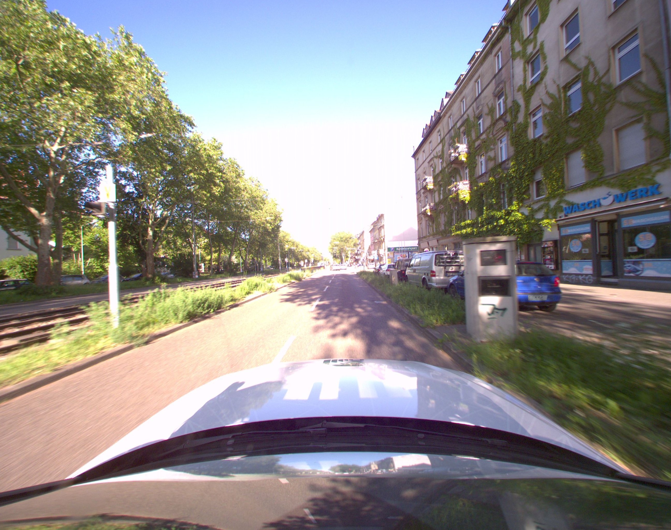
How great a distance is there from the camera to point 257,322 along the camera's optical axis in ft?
21.9

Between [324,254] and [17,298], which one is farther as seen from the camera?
[324,254]

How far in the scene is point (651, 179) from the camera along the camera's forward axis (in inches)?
389

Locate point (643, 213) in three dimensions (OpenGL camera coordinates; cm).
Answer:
(1229, 201, -1016)

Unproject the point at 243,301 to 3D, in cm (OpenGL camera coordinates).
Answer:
(-386, -149, -1007)

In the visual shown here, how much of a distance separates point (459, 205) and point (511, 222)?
26.5ft

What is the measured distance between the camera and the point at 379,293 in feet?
42.0

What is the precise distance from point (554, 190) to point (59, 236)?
3860 cm

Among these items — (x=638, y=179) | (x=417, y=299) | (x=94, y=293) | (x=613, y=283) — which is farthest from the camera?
(x=94, y=293)

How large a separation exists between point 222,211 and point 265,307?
24495mm

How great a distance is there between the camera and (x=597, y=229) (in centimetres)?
1438

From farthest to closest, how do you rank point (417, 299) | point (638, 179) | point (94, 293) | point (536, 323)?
point (94, 293), point (638, 179), point (417, 299), point (536, 323)

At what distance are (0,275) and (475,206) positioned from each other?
51.6 m

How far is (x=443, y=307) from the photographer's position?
634cm

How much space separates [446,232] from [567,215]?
1506cm

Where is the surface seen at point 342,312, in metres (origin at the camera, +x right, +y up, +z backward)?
(0.06, -1.54, -8.02)

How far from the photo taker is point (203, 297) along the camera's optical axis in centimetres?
739

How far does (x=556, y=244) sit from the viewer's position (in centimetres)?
1419

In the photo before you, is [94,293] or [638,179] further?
[94,293]

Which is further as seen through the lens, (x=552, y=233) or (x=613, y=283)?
(x=552, y=233)

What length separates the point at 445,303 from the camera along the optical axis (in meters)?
6.78

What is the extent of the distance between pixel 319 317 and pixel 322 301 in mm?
3234

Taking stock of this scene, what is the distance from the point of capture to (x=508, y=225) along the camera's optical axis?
1799 cm
